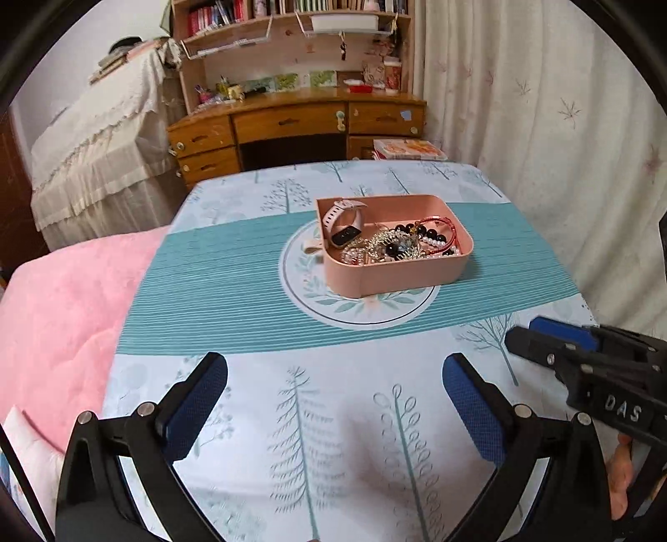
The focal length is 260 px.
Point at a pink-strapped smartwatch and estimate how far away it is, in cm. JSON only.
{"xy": [339, 239], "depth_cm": 32.7}
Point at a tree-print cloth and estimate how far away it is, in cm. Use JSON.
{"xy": [334, 433], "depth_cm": 18.8}
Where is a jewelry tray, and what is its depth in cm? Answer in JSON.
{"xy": [350, 281], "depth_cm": 25.8}
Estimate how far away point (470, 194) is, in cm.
42.2
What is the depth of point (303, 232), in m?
0.356
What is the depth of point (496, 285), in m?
0.280
